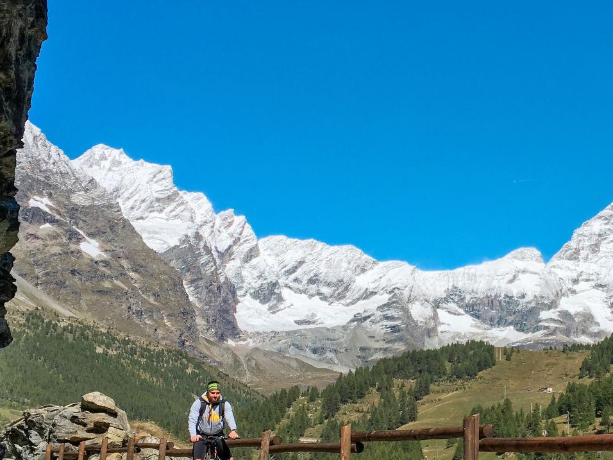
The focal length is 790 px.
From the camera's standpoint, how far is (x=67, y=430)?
39524 mm

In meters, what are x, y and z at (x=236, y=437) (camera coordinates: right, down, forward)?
(-1.76, 5.37, 20.51)

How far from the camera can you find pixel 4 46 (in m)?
9.57

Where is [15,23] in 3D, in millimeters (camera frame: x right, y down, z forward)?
(-3183, -2270, 9906)

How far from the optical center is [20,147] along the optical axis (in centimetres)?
1157

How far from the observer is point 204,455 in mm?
20175

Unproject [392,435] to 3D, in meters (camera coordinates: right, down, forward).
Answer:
(1.75, 4.17, 15.70)

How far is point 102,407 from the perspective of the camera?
130 feet

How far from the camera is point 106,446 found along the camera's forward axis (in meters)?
33.6

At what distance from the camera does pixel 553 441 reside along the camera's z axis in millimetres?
10873

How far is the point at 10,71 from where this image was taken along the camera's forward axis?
9781 millimetres

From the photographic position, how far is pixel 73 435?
3876 centimetres
